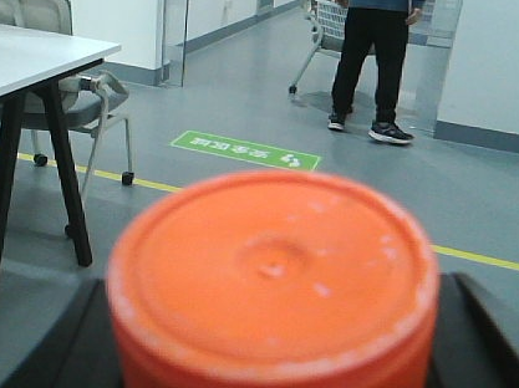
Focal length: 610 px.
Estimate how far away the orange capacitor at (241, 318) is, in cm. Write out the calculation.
True span ≈ 4.0 cm
Endpoints: (112, 318), (436, 318)
Span in pixels = 436 − 112 = 324 px
Depth = focal length × true span / span in pixels = 610 × 4.0 / 324 = 7.5 cm
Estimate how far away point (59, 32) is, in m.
1.923
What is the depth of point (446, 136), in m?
3.699
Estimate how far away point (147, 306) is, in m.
0.076
